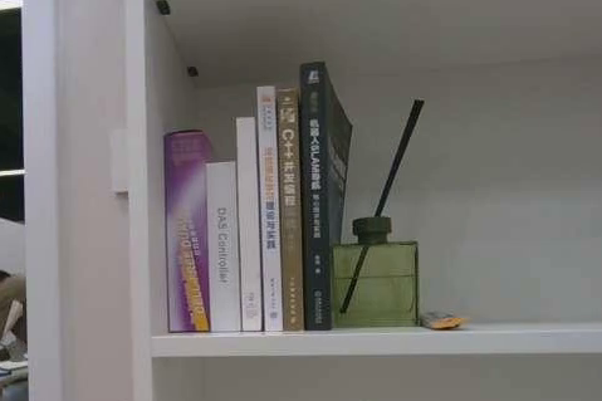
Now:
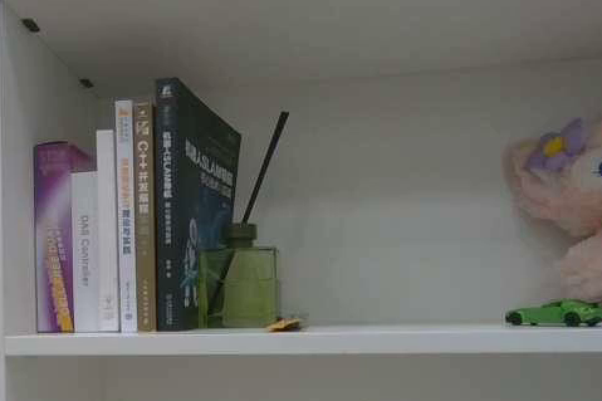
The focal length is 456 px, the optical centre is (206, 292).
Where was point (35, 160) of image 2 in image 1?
[166, 149]
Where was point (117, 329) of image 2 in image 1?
[260, 329]
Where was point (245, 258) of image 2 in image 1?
[380, 253]
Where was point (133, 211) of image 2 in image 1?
[278, 204]
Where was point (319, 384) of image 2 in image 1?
[433, 384]
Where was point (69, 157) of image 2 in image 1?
[203, 147]
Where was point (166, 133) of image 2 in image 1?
[313, 121]
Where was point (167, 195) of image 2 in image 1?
[315, 186]
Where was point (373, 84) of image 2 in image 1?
[494, 73]
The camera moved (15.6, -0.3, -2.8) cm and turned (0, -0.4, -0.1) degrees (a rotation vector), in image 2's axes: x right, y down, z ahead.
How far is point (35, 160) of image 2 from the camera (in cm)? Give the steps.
Match in image 1: (166, 149)
Lens distortion: small
Without the rotation = (166, 149) rotated by (0, 0.4, 0.1) degrees = (169, 149)
Shift in x = 169 - 35 = 134 px
Pixels from centre = 169 - 206 = -37 px
Depth = (focal length * move right - pixels from centre * move ahead) / shift = (456 * 15.6 - (-37) * (-2.8)) / 134 = (7113.6 - 103.6) / 134 = 7010 / 134 = 52.3 cm
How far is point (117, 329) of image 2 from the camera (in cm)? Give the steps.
Match in image 1: (260, 329)
Lens distortion: small
Without the rotation = (260, 329) rotated by (0, 0.4, 0.1) degrees = (263, 329)
Shift in x = 263 - 117 = 146 px
Pixels from centre = 263 - 206 = 57 px
Depth = (focal length * move right - pixels from centre * move ahead) / shift = (456 * 15.6 - 57 * (-2.8)) / 146 = (7113.6 - (-159.6)) / 146 = 7273.2 / 146 = 49.8 cm
